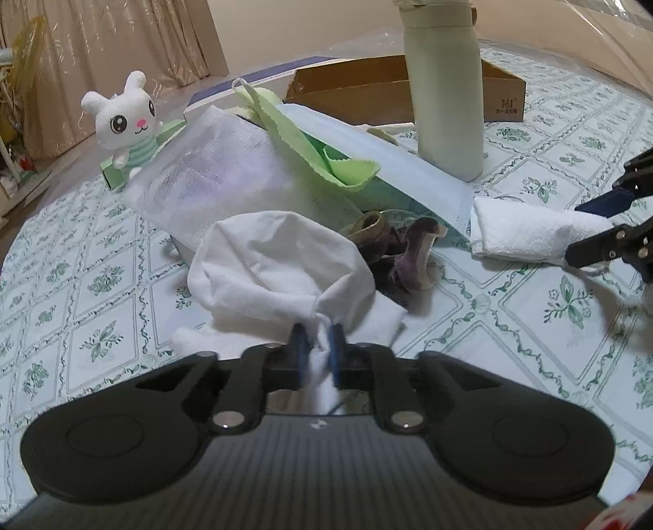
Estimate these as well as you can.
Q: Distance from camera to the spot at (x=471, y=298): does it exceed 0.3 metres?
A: No.
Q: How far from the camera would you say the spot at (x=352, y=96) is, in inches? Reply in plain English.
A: The depth of the spot at (x=352, y=96) is 13.1 inches.
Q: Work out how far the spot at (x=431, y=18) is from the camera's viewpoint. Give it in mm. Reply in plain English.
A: Seen from the camera, the spot at (x=431, y=18) lies at a depth of 163 millimetres.
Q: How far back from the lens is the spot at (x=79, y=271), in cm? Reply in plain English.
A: The spot at (x=79, y=271) sits 28.0 centimetres from the camera.
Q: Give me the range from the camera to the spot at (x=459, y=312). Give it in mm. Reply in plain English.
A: Relative to the camera, the spot at (x=459, y=312) sits at a depth of 162 millimetres.
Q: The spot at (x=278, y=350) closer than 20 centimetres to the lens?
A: Yes.
